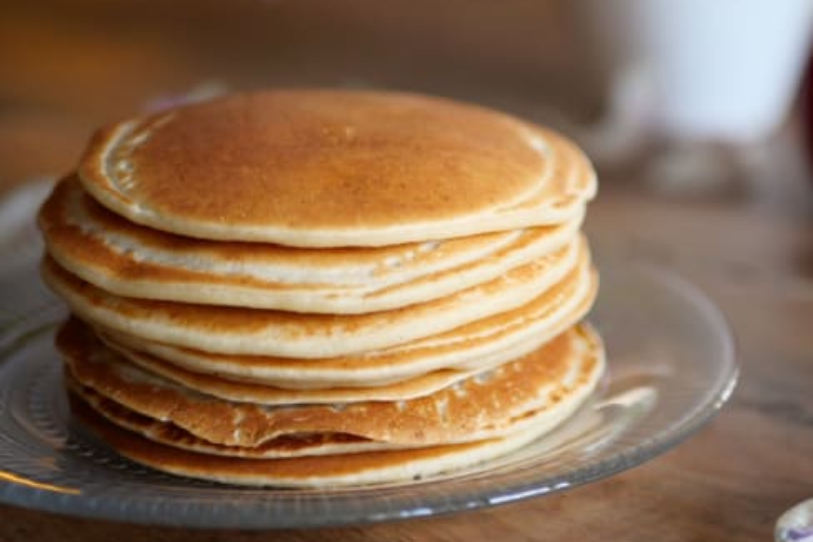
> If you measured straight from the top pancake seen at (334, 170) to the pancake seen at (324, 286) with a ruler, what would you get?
I get 1.2 inches.
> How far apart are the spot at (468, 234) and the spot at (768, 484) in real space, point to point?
Best guess: 3.2 inches.
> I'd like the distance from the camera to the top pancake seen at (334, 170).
That's 15.9 inches.
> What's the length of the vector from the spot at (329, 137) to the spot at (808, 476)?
About 4.8 inches.
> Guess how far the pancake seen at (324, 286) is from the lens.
Close to 15.0 inches.
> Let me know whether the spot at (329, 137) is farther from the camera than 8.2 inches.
Yes.
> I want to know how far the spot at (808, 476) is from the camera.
Looks like 16.3 inches.
